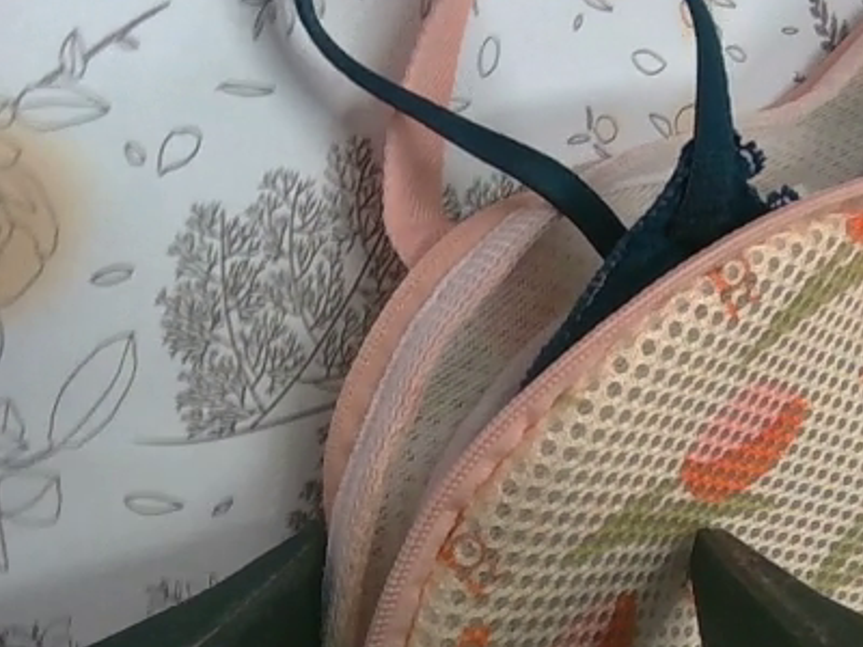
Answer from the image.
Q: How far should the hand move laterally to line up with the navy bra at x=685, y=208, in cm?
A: It comes to 2.6 centimeters to the right.
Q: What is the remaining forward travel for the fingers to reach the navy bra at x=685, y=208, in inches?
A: Something like 1.2 inches.
